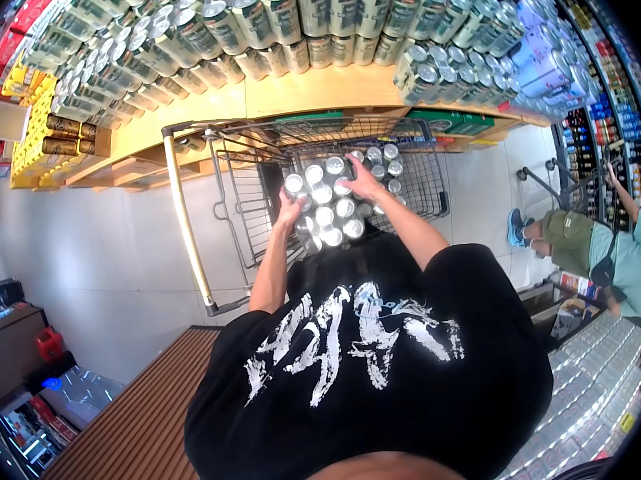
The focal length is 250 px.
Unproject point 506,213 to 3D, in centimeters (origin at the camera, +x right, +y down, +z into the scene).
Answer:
(130.5, -17.9, 134.8)

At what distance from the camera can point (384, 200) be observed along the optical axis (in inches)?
20.92

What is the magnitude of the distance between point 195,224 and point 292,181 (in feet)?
2.96

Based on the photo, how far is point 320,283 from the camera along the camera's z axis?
1.727ft

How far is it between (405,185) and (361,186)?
1.471ft

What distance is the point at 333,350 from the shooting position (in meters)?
0.29

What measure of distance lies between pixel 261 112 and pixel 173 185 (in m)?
0.33

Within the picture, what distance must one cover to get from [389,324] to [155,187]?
1539 mm

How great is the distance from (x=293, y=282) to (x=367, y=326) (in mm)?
256

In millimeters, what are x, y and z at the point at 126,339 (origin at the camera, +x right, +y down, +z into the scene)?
(-1827, 965, 1657)

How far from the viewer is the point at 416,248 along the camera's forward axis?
1.428ft

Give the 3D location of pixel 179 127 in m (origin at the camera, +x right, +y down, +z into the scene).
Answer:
(-0.357, -0.290, 0.507)

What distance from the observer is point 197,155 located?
100.7 centimetres

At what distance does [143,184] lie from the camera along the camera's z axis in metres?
1.13

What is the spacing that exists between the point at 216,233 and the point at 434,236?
129.1cm

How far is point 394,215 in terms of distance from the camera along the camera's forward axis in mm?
500

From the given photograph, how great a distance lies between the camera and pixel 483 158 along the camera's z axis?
1.32 m

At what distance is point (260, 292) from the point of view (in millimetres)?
465
